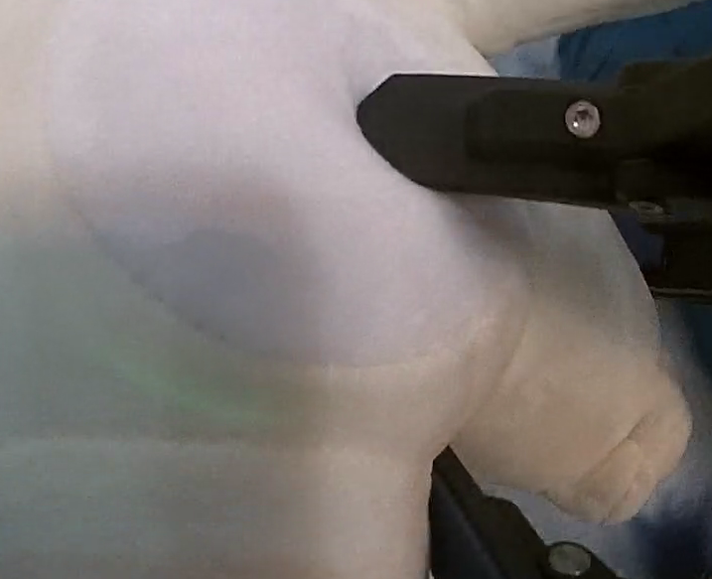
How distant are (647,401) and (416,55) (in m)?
0.105

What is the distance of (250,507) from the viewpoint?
0.272 feet

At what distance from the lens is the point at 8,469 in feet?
0.240

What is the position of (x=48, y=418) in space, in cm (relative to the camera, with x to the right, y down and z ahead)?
(-4.1, 1.8, 7.5)

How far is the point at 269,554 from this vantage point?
3.28 inches

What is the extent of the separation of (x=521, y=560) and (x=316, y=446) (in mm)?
37

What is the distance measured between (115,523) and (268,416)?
2.7 centimetres

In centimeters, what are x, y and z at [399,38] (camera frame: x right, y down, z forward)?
(1.1, -5.0, 11.7)

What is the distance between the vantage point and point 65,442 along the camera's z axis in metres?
0.075

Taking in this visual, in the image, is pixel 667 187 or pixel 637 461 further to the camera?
pixel 637 461

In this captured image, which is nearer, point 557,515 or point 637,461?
point 637,461

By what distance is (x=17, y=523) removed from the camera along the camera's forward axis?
0.073 m

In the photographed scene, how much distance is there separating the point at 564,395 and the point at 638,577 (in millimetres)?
228

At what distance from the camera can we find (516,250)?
10.9 centimetres

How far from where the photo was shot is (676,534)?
0.303 meters

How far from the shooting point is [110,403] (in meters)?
0.077
